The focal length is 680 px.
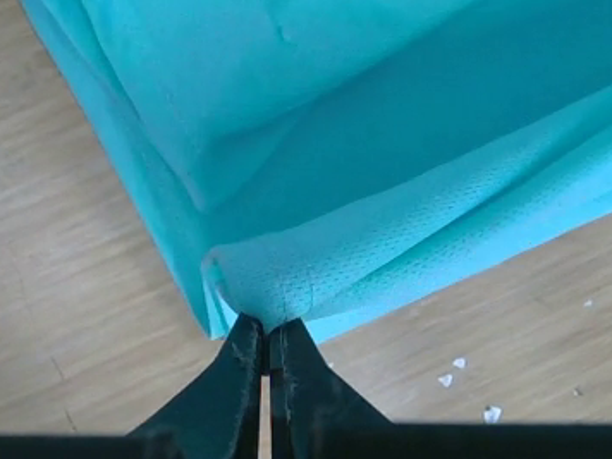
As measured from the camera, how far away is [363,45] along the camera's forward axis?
226 mm

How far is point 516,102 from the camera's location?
9.49 inches

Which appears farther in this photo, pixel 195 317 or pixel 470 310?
pixel 470 310

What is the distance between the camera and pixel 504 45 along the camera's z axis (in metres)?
0.241

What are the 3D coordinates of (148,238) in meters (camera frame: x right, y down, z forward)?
(-0.054, 0.003, 0.230)

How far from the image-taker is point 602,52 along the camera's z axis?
245 millimetres

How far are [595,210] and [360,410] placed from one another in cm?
21.5

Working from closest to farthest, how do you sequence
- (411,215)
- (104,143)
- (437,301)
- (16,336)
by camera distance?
(411,215)
(104,143)
(16,336)
(437,301)

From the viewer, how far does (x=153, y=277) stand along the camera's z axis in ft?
0.779

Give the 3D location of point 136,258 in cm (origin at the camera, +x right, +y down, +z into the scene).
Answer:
(-5.9, 1.0, 23.2)

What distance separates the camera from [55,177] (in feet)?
0.690

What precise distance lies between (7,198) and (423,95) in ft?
0.467

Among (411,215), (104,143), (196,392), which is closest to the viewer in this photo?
(196,392)

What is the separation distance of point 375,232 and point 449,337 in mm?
137

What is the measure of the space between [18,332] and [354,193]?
0.127 m

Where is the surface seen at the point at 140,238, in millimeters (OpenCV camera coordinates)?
(-57, 3, 229)

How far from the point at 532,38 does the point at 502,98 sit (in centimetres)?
2.4

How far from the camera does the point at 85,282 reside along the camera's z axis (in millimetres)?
230

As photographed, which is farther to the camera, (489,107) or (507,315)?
(507,315)

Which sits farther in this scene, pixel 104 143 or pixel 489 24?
pixel 489 24

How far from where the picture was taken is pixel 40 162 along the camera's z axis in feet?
0.677

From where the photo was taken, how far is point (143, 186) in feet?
0.713

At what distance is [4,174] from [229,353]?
0.129m
